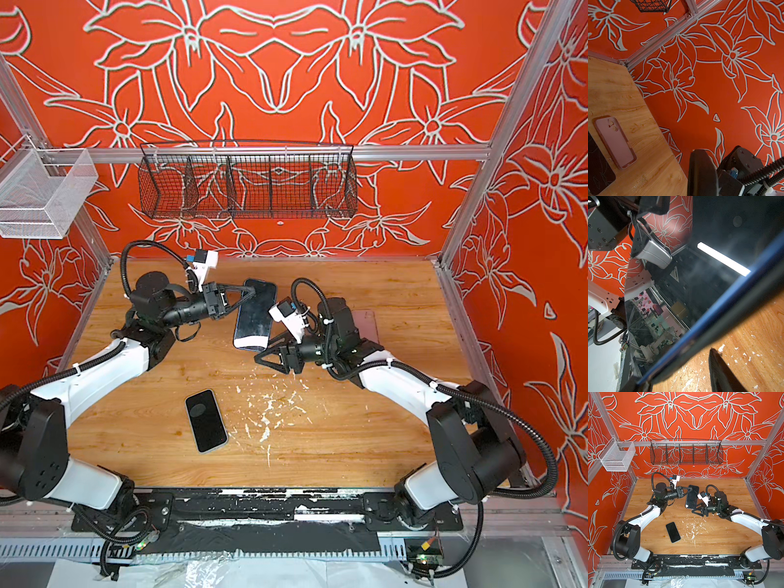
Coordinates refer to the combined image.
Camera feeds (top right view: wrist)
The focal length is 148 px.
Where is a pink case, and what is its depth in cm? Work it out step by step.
Location: (615, 142)
Opposite edges: (602, 117), (628, 165)
Apparent size = √((628 − 602)² + (165 − 117)²) = 55 px
Physical size ≈ 15.2 cm
Depth = focal length × physical size / apparent size = 148 × 15.2 / 55 = 40.9 cm
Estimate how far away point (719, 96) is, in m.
0.716
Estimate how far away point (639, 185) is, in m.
0.444
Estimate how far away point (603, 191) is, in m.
0.346
